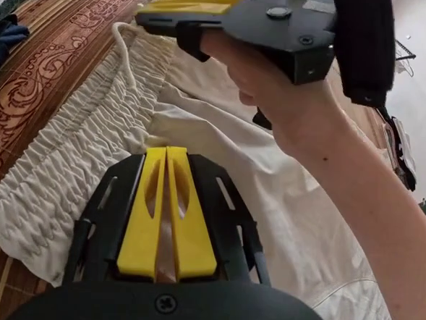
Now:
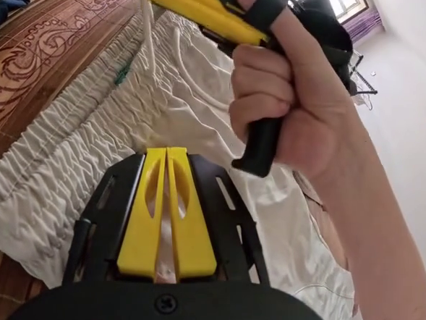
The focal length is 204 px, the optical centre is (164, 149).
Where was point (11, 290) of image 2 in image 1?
[21, 284]
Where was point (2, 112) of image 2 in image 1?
[12, 136]
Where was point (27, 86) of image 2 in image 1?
[32, 110]
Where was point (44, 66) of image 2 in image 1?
[46, 90]
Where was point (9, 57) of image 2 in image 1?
[13, 88]
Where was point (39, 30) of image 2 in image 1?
[38, 58]
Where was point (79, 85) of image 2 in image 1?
[74, 101]
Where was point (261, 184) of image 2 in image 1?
[290, 173]
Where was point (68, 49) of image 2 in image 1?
[67, 69]
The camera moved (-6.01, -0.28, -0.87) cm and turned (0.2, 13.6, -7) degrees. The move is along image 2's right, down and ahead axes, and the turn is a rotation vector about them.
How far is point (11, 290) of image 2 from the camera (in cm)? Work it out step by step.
Same point in image 1: (21, 284)
Lens distortion: too large to triangulate
Depth: about 11.4 cm
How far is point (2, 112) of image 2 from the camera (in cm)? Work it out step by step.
Same point in image 1: (12, 136)
Lens distortion: too large to triangulate
Depth: about 16.4 cm
